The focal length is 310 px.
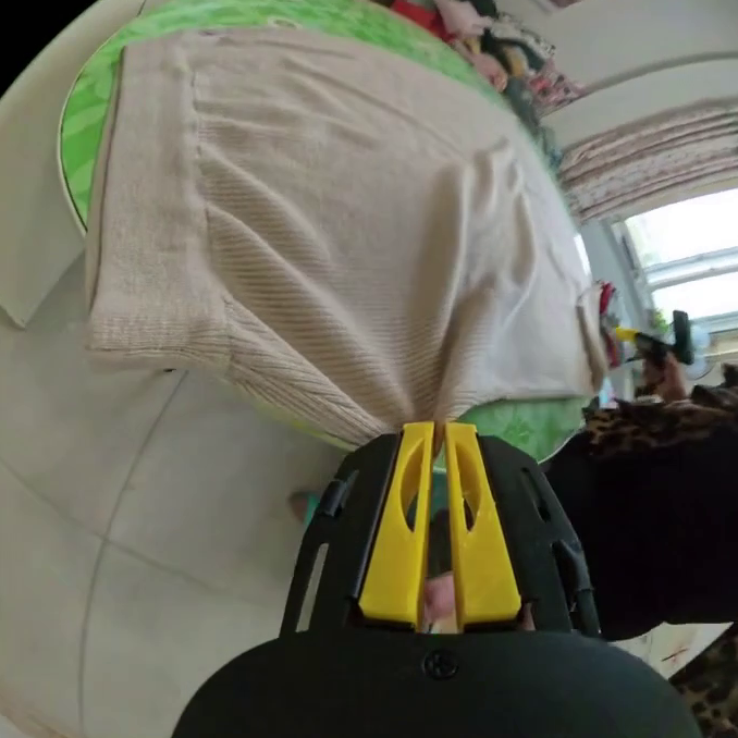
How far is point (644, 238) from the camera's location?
1.79 m

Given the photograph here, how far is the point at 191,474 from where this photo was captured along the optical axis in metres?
0.83

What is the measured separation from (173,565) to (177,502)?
0.21 m

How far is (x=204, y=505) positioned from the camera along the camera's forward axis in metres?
0.83

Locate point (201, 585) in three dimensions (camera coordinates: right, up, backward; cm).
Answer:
(-58.4, -64.7, -76.2)

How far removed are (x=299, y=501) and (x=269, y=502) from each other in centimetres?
10.7

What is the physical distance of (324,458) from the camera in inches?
41.97

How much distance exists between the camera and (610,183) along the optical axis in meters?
1.48

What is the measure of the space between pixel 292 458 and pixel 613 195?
2556mm

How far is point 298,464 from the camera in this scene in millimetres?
1014

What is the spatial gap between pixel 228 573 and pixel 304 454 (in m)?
0.48

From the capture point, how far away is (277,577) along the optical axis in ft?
2.89

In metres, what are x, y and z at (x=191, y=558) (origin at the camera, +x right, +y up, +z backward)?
(-0.594, -0.548, -0.765)

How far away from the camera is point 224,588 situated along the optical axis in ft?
2.60

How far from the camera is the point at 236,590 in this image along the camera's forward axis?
0.81m

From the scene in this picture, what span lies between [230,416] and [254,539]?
40.5cm

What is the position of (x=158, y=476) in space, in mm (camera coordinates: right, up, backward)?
(-650, -280, -780)
